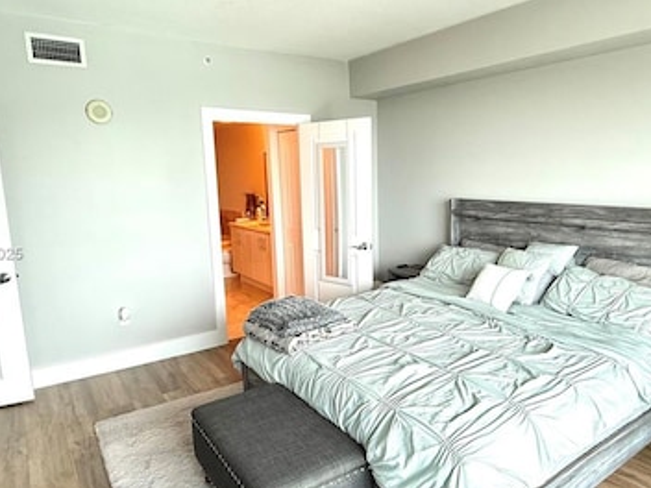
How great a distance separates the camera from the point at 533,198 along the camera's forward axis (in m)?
3.52

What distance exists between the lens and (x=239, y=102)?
14.2 ft

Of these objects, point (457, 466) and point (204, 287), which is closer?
point (457, 466)

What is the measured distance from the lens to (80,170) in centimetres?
381

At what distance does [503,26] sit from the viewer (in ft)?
10.5

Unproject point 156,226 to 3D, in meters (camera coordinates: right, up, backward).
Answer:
(-1.34, 0.14, -4.15)

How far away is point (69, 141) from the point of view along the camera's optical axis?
12.3 ft

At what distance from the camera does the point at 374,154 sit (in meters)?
5.07

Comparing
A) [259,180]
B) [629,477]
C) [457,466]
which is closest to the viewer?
[457,466]

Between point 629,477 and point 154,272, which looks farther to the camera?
point 154,272

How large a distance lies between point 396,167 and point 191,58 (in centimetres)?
203

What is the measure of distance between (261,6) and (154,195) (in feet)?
5.59

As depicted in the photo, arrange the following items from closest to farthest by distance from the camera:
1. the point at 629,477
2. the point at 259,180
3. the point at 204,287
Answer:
the point at 629,477 < the point at 204,287 < the point at 259,180

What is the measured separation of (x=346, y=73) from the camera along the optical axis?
486cm

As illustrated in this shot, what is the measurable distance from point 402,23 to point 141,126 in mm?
2118

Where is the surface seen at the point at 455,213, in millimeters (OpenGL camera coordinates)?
(1127, 258, -4095)

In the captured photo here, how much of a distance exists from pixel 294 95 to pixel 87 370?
9.42ft

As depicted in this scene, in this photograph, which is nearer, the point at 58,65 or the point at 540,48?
the point at 540,48

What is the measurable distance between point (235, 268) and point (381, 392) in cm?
533

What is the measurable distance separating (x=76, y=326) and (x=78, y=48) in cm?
201

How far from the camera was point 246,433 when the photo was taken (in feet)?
6.88

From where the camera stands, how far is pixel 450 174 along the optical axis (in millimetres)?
4215

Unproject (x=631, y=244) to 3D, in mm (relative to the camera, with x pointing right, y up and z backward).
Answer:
(1930, -6, -2897)
